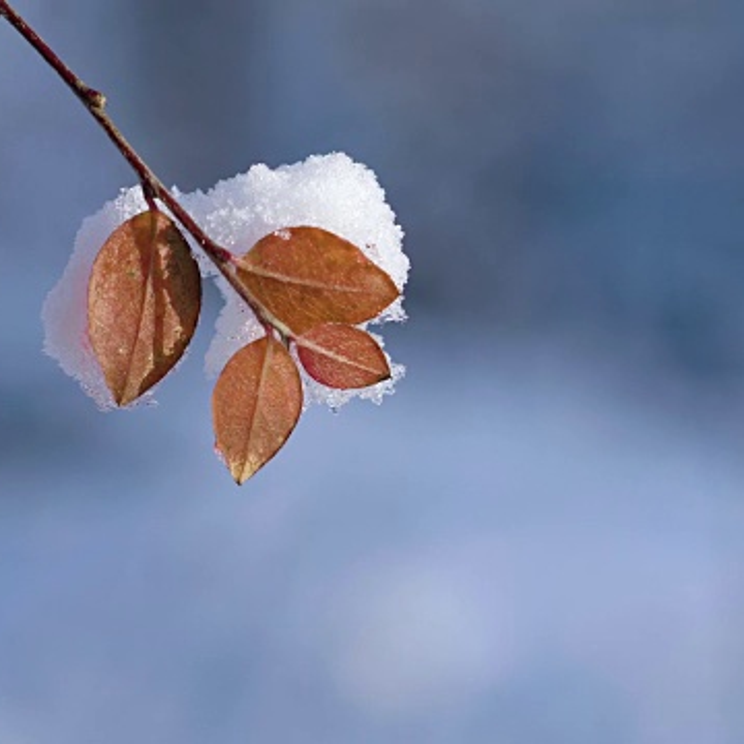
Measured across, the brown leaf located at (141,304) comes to 13 mm.
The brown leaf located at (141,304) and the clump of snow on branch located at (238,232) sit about 15 mm from each other.
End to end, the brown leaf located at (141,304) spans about 22 mm.
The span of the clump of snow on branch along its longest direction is 45 mm.
